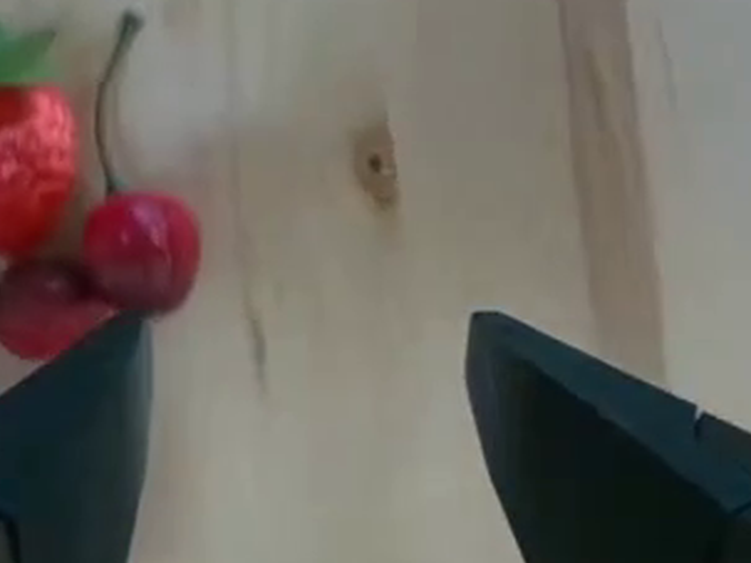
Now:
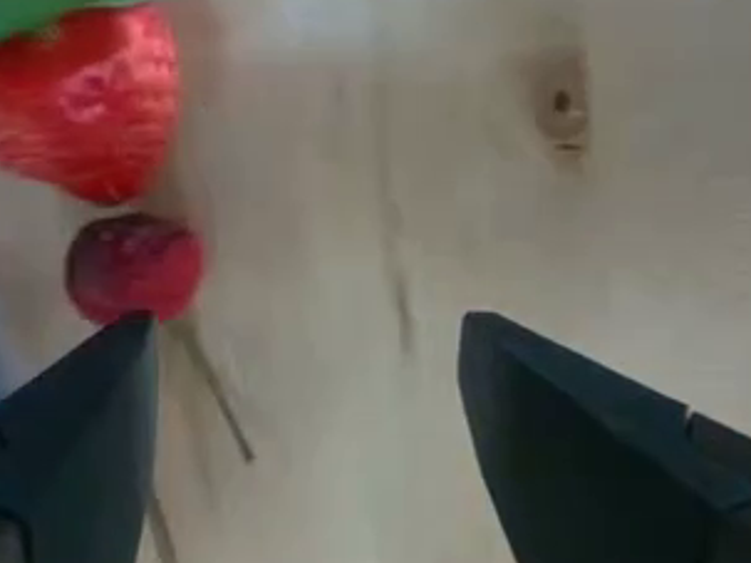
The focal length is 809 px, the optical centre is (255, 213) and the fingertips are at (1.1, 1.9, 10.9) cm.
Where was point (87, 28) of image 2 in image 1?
[3, 100]
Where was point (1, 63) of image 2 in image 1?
out of view
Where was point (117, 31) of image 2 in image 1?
[28, 102]
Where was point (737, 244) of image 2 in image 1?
[511, 274]
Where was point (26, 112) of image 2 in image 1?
out of view
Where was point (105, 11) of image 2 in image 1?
[15, 86]
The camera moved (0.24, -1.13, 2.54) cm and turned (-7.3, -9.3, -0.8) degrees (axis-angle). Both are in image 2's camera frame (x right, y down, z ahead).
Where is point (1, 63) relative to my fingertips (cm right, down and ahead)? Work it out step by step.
Same point in image 1: out of view, so can't triangulate
Depth by eye ≈ 10.8 cm
Right of the camera = (x - centre x) · depth / focal length = (1 - 255) · 10.8 / 809 = -3.4 cm
Down from the camera = (y - centre y) · depth / focal length = (63 - 213) · 10.8 / 809 = -2.0 cm
Offset = (right, down, depth) - fingertips = (-3.4, -2.0, 10.8) - (1.1, 1.9, 10.9) = (-4.5, -3.9, -0.1) cm
Between the fingers? no
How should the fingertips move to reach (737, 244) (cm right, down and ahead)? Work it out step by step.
Same point in image 1: (511, 274)
Lens distortion: small
Without the rotation = (511, 274) rotated by (7.3, 9.3, 0.8) degrees = (664, 176)
Parallax in x = 664 - 737 = -73 px
Pixels from centre = 664 - 255 = 409 px
Depth = (focal length · move right - pixels from centre · move ahead) / parallax = (809 · 0.24 - 409 · 2.54) / (-73) = (194.16 - 1038.86) / (-73) = -844.7 / (-73) = 11.6 cm
Right of the camera = (x - centre x) · depth / focal length = (737 - 255) · 11.6 / 809 = 6.9 cm
Down from the camera = (y - centre y) · depth / focal length = (244 - 213) · 11.6 / 809 = 0.4 cm
Offset = (right, down, depth) - fingertips = (6.9, 0.4, 11.6) - (1.1, 1.9, 10.9) = (5.8, -1.5, 0.7) cm
Between the fingers? no
